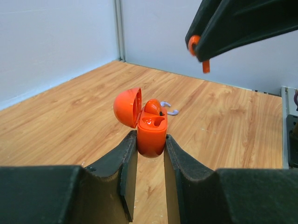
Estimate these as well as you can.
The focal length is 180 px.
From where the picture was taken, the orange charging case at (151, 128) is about 11.6 centimeters away.
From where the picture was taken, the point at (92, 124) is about 47.3 centimeters away.
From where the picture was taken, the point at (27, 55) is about 57.1 centimeters away.
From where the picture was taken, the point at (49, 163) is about 36.6 centimeters away.
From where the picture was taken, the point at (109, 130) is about 45.5 centimeters away.
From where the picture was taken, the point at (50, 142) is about 41.7 centimeters away.
